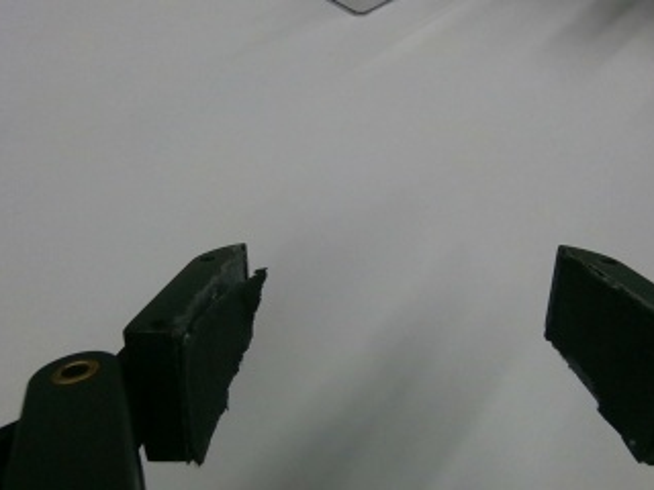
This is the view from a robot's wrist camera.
1. The point at x=205, y=148 and the point at x=616, y=64: which one is nearer to the camera?
1: the point at x=205, y=148 2: the point at x=616, y=64
1
2. What margin of depth does the point at x=334, y=352 have over the point at x=197, y=452?
1: 5.6 cm 2: 10.6 cm
2
3. What depth would a depth sensor at the camera report for the point at x=616, y=356?
1: 7.6 cm 2: 4.6 cm
1
4. Find the real distance, not the image one, between the point at x=334, y=352 and the point at x=520, y=160.
1: 15.0 cm 2: 7.0 cm
1
